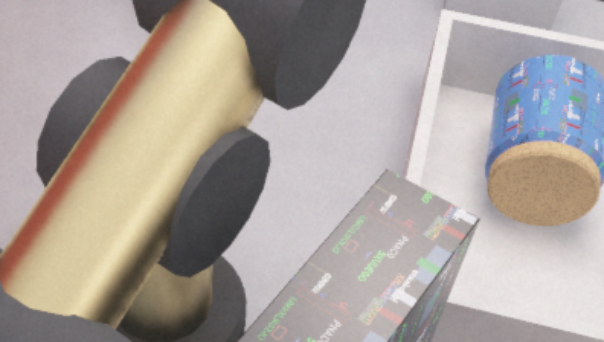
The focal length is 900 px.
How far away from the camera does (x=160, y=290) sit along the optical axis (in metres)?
0.54

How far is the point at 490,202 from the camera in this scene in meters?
0.74

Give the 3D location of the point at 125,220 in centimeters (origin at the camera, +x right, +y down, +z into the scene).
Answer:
(-8.6, 2.4, 43.3)

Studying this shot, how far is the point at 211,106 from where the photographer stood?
1.509 feet

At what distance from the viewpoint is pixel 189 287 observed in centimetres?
55.3

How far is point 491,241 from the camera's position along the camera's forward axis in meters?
0.71

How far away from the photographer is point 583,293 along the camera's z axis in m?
0.69

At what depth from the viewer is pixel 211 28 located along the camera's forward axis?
18.35 inches

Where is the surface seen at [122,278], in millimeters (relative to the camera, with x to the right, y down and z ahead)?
(-88, 53, 434)

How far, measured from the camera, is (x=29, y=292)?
0.41m

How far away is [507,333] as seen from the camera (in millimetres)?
591

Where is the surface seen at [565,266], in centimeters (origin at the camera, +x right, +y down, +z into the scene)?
(20.2, 7.4, 70.3)
